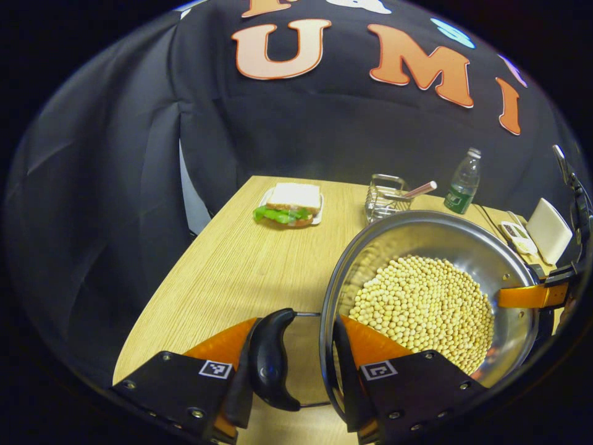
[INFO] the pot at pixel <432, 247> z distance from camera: 0.202 meters
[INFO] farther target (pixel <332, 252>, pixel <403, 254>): Pixel <332, 252>
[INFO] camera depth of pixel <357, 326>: 0.107 meters
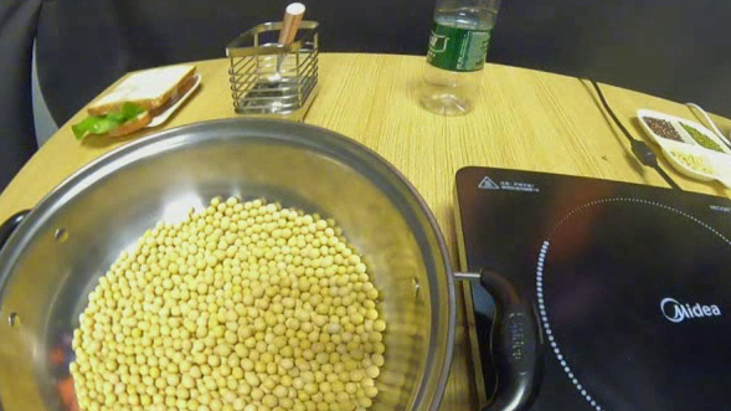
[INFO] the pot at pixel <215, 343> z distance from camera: 0.193 meters
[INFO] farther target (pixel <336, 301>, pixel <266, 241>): Pixel <266, 241>
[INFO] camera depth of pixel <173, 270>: 0.228 meters
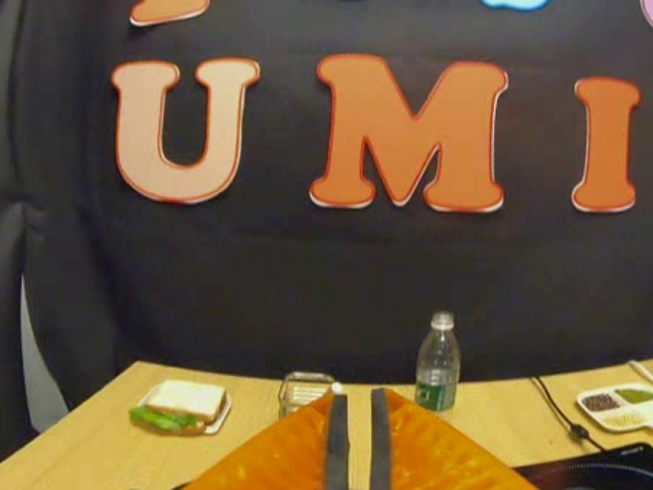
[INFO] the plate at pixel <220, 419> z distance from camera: 0.621 meters
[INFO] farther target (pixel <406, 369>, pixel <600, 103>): Pixel <406, 369>
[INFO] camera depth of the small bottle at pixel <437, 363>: 0.627 meters
